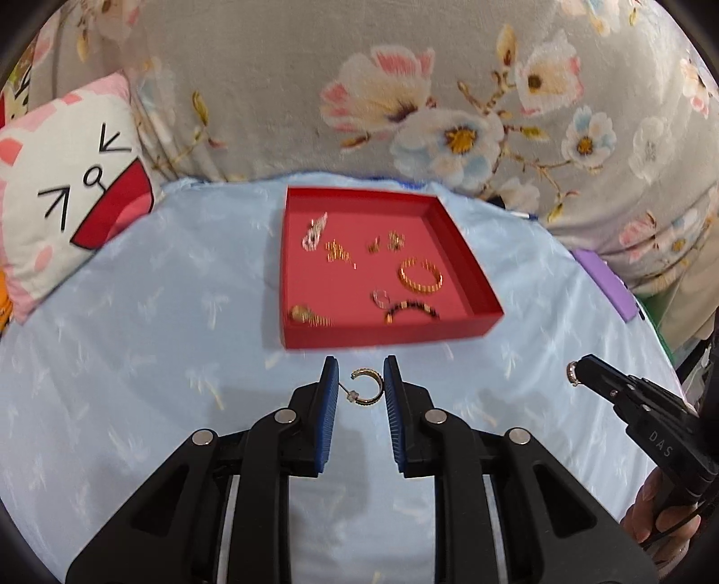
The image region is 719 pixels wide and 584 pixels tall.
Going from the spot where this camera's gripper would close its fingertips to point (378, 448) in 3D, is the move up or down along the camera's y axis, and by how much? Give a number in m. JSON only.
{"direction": "down", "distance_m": 0.099}

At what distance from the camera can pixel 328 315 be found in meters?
0.30

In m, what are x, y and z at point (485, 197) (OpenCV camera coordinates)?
(0.289, -0.216, 0.564)

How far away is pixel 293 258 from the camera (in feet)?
1.14

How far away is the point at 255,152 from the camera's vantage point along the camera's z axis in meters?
0.44

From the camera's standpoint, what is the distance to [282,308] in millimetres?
241

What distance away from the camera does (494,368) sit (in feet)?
0.94

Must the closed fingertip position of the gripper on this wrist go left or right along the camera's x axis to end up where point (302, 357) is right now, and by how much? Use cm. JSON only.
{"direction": "left", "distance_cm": 5.6}

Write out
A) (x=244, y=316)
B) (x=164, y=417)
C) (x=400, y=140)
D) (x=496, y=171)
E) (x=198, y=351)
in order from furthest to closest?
(x=496, y=171) > (x=400, y=140) > (x=244, y=316) > (x=198, y=351) > (x=164, y=417)

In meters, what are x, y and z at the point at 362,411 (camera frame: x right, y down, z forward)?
(0.002, 0.108, 0.232)

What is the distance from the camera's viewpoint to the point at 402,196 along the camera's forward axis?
419 mm

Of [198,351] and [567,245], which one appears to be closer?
[198,351]

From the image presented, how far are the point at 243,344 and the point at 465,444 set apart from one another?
24.3 cm

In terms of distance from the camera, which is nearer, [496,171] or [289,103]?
[289,103]

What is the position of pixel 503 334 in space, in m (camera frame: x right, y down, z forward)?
(0.191, 0.057, 0.329)

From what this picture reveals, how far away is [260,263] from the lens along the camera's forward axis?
1.109 feet

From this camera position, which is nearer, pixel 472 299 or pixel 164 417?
pixel 164 417

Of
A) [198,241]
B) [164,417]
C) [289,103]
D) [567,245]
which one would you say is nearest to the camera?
[164,417]

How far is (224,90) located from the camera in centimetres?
32.7

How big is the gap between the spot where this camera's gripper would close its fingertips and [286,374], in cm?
14.0

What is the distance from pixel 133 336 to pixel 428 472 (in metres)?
0.31

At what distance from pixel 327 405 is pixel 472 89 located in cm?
50.4

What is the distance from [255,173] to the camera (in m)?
0.48

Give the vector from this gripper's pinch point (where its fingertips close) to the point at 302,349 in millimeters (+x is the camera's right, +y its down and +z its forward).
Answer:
(-57, 22, 134)

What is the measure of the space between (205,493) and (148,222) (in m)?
0.45

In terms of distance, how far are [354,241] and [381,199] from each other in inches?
3.51

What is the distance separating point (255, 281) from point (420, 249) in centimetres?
24.0
